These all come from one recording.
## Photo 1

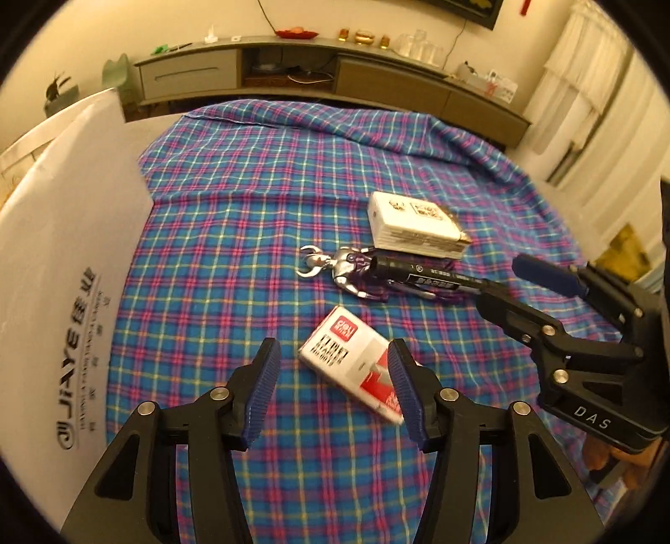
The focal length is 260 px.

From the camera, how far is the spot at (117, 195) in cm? 12.6
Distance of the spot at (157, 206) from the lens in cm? 19.2
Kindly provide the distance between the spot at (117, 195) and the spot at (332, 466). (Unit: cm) 22.1
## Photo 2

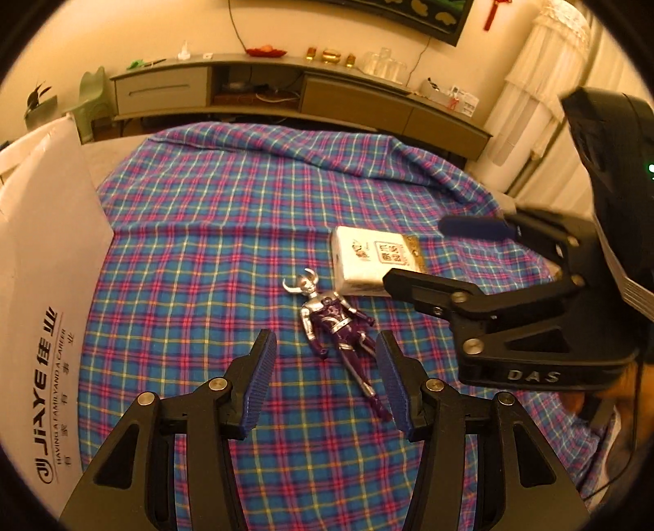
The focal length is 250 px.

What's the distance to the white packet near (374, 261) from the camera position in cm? 17.6
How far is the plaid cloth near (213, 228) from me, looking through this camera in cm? 19.0
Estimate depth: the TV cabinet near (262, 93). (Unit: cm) 109.5
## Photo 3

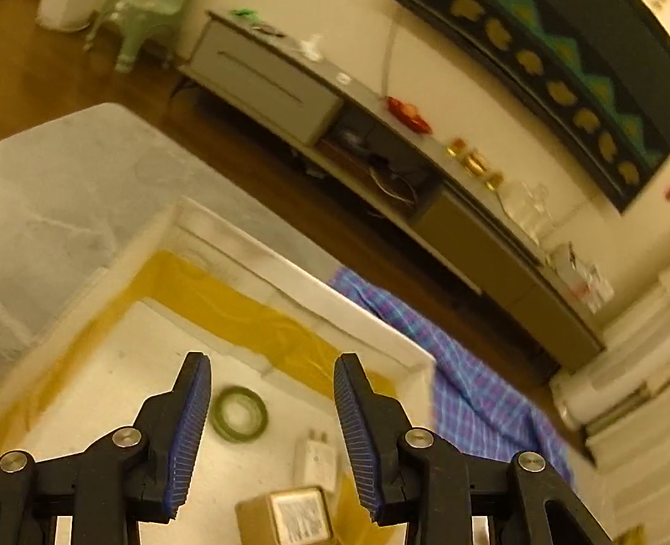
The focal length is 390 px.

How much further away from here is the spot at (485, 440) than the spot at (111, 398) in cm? 23.1
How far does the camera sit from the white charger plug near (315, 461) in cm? 28.9
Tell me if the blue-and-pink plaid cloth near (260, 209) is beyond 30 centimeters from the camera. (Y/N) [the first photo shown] N
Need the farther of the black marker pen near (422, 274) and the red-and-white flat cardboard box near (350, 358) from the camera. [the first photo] black marker pen
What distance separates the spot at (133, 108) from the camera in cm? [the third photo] 127.9
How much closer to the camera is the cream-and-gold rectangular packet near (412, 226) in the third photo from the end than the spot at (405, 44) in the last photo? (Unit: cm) 124.7
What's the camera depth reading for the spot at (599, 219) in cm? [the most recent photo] 159.7
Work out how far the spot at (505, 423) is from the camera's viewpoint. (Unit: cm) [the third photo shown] 49.4
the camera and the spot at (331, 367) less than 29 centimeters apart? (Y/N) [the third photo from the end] Y
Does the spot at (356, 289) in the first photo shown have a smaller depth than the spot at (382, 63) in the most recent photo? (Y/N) Y
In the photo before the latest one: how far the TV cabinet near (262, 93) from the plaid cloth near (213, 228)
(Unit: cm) 132.0
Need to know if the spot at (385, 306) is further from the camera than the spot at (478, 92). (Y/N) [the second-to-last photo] N
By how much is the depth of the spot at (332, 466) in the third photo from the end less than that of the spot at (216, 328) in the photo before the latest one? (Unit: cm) 3.5
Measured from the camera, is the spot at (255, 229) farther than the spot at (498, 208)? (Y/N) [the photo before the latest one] N
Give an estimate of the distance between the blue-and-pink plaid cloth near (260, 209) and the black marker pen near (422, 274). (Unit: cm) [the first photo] 13.7
